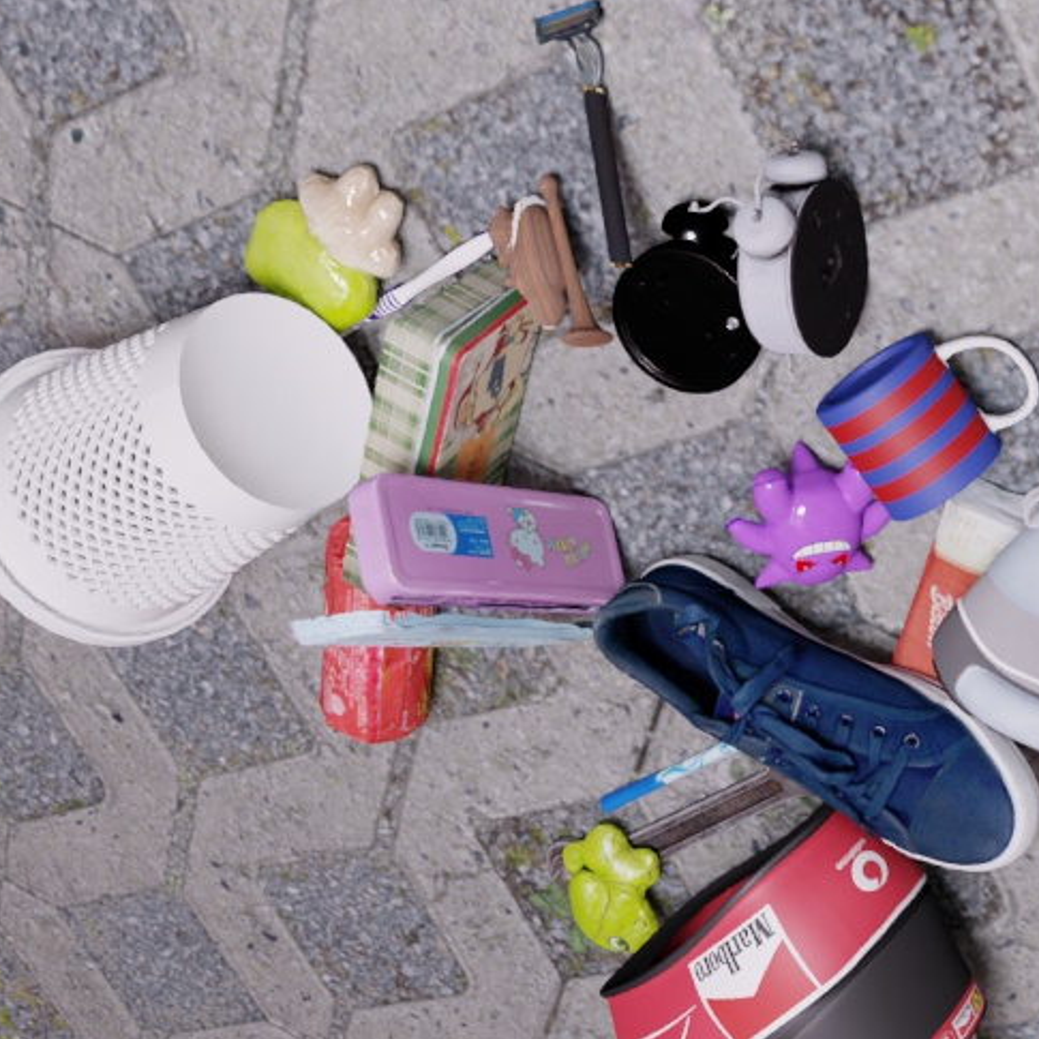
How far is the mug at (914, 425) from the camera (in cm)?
108.4
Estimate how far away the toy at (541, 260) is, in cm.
112.5
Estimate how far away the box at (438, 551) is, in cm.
116.9
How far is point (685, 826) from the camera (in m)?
1.343
